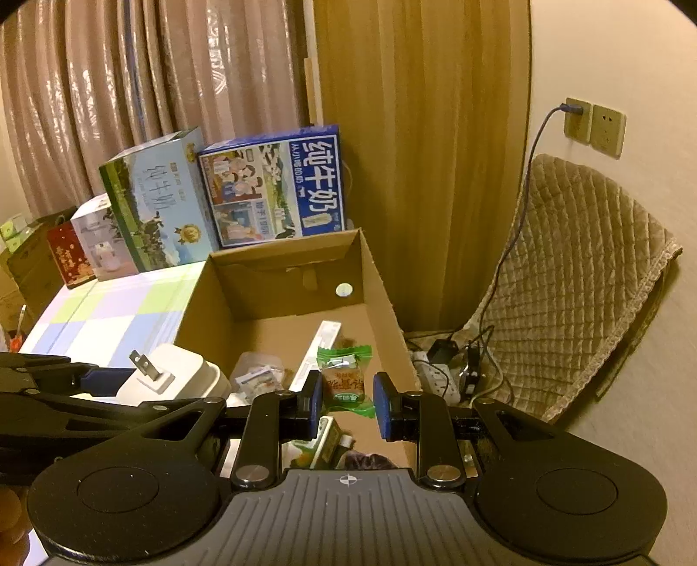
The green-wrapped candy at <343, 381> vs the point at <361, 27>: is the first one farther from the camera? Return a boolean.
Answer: False
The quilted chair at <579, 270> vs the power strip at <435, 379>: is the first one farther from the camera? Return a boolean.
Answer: False
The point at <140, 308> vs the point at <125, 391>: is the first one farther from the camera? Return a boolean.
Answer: True
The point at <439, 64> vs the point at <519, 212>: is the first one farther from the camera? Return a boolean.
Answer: False
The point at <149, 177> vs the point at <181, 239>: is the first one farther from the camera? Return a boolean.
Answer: False
